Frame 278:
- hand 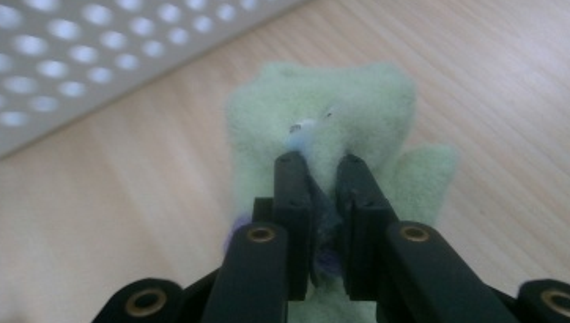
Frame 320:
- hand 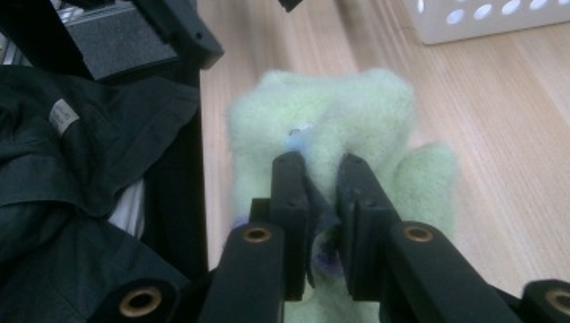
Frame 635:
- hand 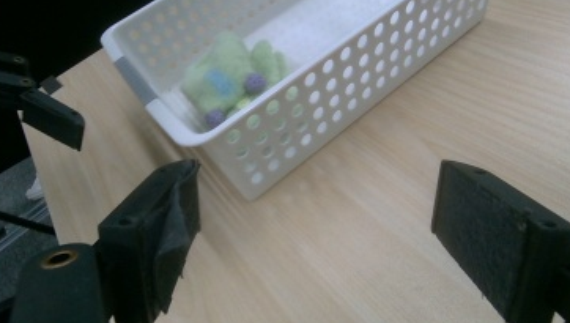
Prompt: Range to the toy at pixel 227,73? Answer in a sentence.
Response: I'd say 0.265m.

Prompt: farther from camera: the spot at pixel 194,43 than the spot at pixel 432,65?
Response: yep

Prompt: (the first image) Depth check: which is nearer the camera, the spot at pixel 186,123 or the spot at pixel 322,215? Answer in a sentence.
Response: The spot at pixel 322,215 is nearer the lens.

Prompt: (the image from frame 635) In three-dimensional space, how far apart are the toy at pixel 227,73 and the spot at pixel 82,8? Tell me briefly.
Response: Estimated: 0.788m.

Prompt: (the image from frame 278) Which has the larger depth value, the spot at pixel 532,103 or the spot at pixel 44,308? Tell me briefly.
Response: Farther: the spot at pixel 532,103

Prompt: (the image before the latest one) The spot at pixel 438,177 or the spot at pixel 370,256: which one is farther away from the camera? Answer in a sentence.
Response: The spot at pixel 438,177 is farther.

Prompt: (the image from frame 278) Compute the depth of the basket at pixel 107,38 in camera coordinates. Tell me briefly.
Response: About 0.162m.

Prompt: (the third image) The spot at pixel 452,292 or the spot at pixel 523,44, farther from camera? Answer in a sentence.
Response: The spot at pixel 523,44 is deeper.

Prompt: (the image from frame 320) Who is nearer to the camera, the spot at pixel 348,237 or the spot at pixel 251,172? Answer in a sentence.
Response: The spot at pixel 348,237 is closer to the camera.

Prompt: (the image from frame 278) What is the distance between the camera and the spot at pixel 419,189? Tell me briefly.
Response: Maybe 0.125m.

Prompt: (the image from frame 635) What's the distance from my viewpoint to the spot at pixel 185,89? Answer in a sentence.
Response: It's roughly 0.291m from the lens.

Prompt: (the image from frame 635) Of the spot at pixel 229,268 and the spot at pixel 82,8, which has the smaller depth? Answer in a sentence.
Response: The closer one is the spot at pixel 229,268.

